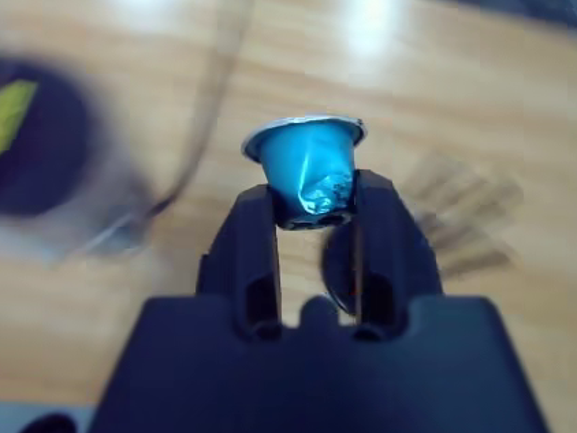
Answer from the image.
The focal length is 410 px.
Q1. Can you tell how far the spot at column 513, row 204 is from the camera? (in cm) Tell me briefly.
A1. Along the camera's viewing axis, the spot at column 513, row 204 is 43.8 cm out.

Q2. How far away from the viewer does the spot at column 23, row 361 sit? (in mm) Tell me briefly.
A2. The estimated depth of the spot at column 23, row 361 from the camera is 349 mm.

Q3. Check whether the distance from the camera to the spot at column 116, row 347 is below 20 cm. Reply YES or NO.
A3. NO

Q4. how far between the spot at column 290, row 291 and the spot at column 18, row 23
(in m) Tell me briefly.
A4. The spot at column 290, row 291 and the spot at column 18, row 23 are 0.400 m apart.

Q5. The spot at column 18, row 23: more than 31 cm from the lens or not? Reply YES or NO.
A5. YES

